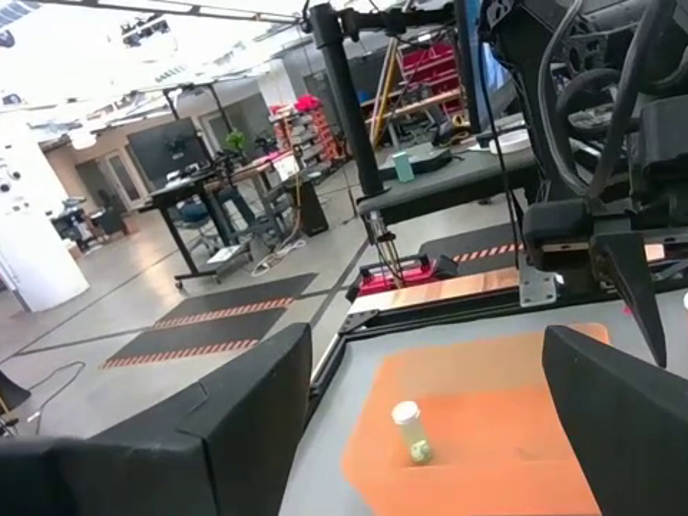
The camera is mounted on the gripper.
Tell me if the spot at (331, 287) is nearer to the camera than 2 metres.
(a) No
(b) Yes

a

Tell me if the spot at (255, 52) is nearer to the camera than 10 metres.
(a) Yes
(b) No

a

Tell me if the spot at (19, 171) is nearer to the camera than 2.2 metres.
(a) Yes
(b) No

b

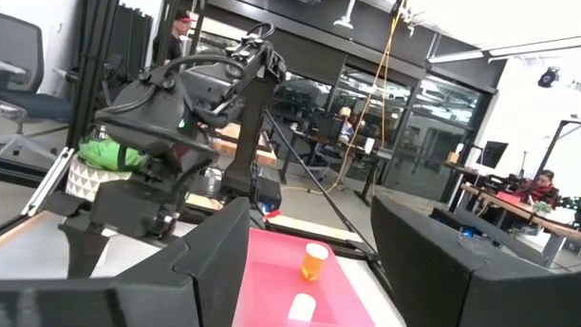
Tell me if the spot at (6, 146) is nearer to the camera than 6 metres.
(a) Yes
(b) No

a

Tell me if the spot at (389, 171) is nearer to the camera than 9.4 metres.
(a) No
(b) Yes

b

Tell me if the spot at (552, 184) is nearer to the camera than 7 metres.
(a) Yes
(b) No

a

